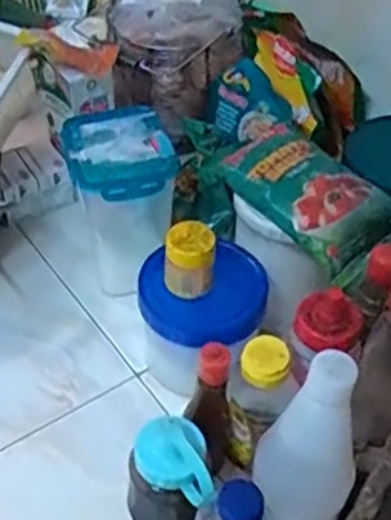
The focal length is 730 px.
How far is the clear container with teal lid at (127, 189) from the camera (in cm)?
82.4
